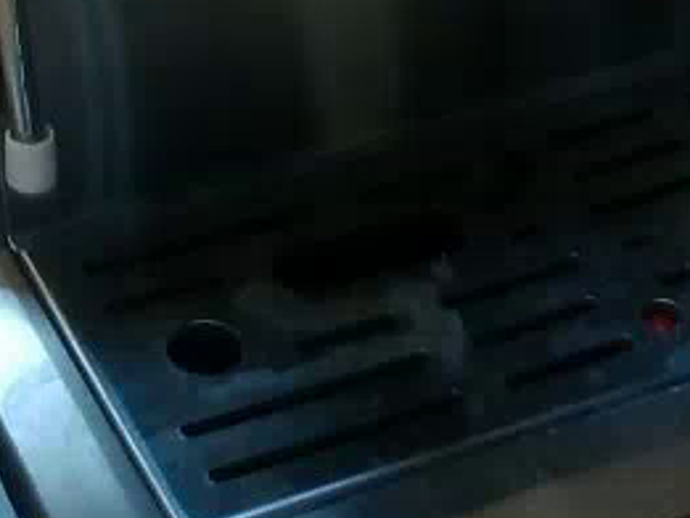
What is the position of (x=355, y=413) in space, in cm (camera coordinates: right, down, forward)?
(0.3, 3.6, 38.0)

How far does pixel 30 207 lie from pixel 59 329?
0.119ft

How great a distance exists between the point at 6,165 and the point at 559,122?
163mm

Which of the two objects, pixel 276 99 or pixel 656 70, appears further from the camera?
pixel 656 70

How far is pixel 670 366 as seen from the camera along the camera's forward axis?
399 millimetres

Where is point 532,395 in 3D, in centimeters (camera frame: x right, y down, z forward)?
(4.5, 3.3, 38.9)

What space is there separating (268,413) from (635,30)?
0.180 meters

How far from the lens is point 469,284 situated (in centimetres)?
41.9

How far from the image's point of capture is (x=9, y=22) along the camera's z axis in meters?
0.373

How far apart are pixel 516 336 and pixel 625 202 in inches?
2.51

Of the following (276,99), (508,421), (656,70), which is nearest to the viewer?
(508,421)

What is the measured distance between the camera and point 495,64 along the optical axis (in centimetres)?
46.7

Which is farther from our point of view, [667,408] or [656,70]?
[656,70]

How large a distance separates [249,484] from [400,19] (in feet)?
0.471

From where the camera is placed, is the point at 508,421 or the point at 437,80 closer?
the point at 508,421

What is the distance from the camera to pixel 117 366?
38.6cm

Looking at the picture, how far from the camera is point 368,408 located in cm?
38.1

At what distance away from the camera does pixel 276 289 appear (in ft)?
1.349

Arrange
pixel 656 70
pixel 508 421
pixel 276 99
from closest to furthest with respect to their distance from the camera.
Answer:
1. pixel 508 421
2. pixel 276 99
3. pixel 656 70

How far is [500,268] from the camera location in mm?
424

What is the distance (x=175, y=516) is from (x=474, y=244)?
4.86 inches

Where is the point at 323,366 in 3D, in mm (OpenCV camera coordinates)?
(-5, 26, 391)

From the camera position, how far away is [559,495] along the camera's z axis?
0.377 metres
